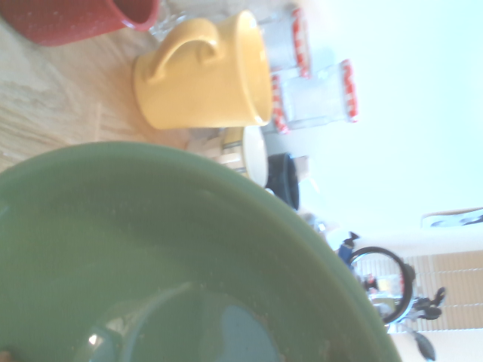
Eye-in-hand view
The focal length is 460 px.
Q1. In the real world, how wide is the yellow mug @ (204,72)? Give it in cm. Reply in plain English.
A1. Roughly 13.2 centimeters.

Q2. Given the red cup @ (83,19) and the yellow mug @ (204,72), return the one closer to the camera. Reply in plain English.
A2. The red cup, it seems.

